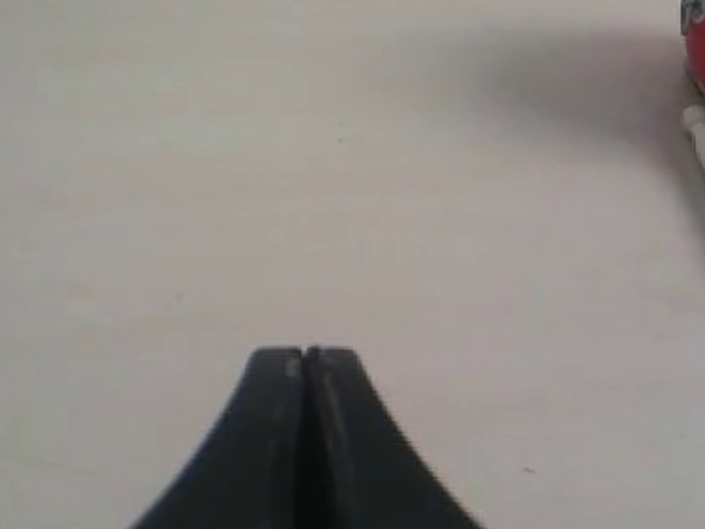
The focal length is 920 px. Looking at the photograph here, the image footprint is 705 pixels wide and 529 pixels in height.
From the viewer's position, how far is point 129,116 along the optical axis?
47.7 centimetres

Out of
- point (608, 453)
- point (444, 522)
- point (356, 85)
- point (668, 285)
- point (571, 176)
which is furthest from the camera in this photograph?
point (356, 85)

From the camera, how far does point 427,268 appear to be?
39.8cm

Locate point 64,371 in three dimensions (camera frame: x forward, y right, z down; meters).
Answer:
(0.347, -0.108, 0.040)

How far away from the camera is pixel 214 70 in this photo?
1.696ft

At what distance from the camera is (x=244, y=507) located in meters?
0.081

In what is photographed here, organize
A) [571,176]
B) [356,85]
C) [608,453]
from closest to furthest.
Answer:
1. [608,453]
2. [571,176]
3. [356,85]

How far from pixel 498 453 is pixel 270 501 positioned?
25.7 centimetres

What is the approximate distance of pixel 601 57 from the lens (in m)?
0.546

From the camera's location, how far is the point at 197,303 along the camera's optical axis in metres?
0.376

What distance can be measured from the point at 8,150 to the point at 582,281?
281 mm

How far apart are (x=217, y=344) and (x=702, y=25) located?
1.019ft

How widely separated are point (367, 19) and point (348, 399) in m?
0.501

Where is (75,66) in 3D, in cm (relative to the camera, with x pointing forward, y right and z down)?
(51.4, -15.9, -11.4)

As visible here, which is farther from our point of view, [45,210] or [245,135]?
[245,135]

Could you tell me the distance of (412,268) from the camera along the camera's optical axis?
15.67 inches

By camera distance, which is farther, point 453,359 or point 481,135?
point 481,135

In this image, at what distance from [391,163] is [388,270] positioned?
0.258ft

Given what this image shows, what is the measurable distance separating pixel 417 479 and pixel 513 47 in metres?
0.497

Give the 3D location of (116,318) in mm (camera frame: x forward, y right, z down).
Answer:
(368, -94, 22)

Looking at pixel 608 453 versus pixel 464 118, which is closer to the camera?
pixel 608 453

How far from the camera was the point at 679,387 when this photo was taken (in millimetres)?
355

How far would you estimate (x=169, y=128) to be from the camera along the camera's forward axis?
1.545ft
